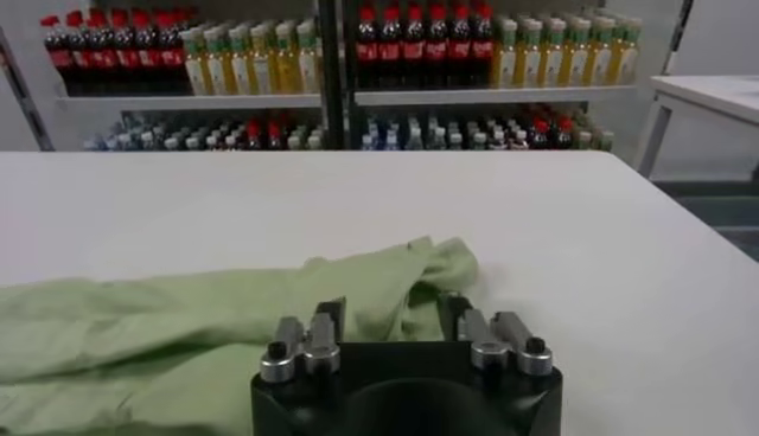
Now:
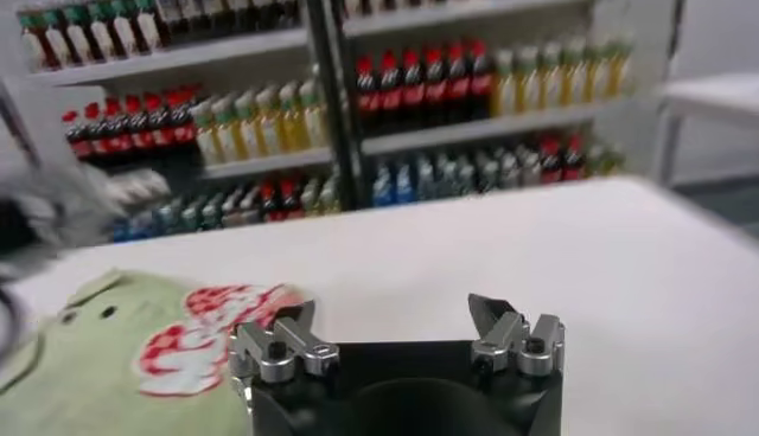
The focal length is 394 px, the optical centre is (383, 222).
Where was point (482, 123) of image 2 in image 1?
[477, 91]
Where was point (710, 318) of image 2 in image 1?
[647, 279]
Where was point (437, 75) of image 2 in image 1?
[439, 33]
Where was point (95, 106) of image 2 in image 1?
[78, 14]
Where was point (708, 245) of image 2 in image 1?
[662, 220]
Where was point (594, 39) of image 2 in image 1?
[600, 22]
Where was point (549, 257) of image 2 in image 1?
[513, 213]
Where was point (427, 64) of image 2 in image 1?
[431, 20]
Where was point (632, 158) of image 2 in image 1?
[617, 149]
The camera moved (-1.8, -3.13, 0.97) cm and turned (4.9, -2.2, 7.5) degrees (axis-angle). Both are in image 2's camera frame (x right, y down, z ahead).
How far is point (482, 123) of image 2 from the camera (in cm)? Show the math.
Same point in image 1: (477, 91)
Lens distortion: small
Without the rotation = (477, 91) rotated by (-4.9, 2.2, -7.5) degrees = (475, 115)
Disparity in y = 115 - 123 = -8 px, too small to triangulate
Depth by eye ≈ 122.9 cm
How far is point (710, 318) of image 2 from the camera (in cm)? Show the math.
Same point in image 1: (647, 279)
Lens distortion: small
Without the rotation = (647, 279) rotated by (-4.9, 2.2, -7.5) degrees = (681, 278)
Disparity in y = 278 - 318 = -40 px
Pixels from centre = 278 - 222 = 56 px
Depth = (focal length · move down - pixels from centre · move ahead) / disparity = (394 · (-3.13) - 56 · 0.97) / (-40) = (-1233.22 - 54.32) / (-40) = -1287.54 / (-40) = 32.2 cm
